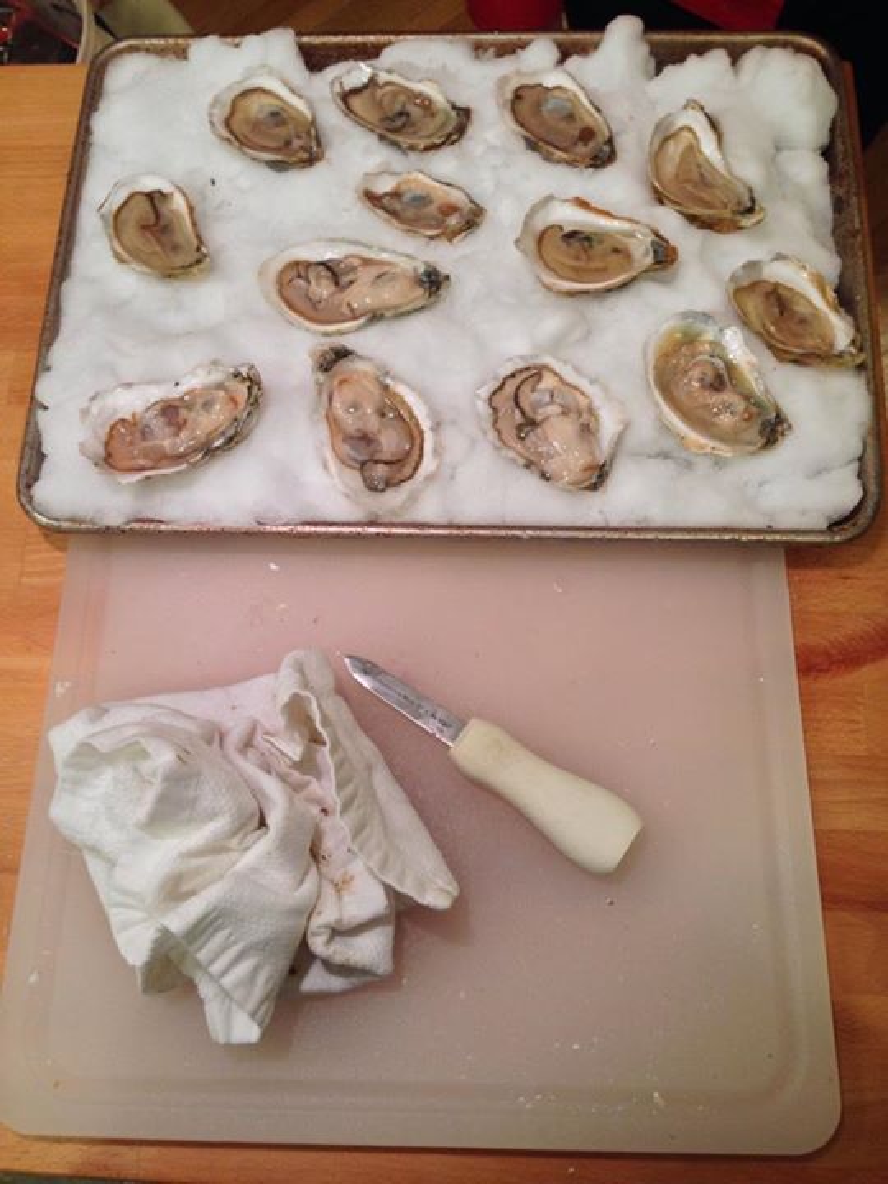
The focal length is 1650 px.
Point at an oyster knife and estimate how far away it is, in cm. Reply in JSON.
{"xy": [517, 777], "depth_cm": 80.8}
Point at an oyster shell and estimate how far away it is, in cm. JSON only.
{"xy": [347, 285], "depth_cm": 91.8}
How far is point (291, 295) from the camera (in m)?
0.92
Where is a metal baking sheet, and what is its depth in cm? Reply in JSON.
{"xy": [499, 46], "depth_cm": 95.7}
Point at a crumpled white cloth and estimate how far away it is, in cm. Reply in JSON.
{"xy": [244, 841], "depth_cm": 78.3}
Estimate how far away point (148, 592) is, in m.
0.89
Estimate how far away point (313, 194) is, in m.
0.94
